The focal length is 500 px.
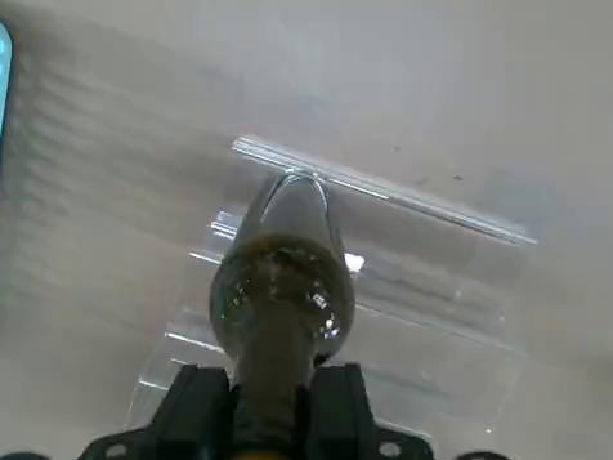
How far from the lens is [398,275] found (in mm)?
482

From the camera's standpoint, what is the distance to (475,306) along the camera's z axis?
0.489 meters

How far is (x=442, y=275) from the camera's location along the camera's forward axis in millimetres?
482

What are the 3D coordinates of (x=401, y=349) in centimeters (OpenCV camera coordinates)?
(9.5, 12.1, 50.0)

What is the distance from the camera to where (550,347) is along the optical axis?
499 mm

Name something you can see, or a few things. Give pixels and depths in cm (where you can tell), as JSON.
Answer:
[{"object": "bottle", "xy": [280, 284]}, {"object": "rack", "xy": [401, 318], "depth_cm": 49.3}]

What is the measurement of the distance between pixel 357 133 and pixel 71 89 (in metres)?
0.260

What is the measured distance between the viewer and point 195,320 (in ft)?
1.622

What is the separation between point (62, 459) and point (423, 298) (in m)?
0.424

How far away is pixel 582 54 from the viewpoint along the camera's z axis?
43.4 cm

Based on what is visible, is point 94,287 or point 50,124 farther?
point 94,287

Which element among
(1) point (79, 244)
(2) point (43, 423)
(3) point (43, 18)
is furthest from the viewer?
(2) point (43, 423)

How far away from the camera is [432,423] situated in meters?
0.520

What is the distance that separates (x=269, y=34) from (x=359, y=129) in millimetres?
114

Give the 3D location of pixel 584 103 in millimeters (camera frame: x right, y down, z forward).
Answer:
(248, -113, 444)

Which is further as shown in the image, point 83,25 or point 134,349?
point 134,349

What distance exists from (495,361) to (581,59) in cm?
29.4

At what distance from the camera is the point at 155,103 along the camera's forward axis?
0.447 m
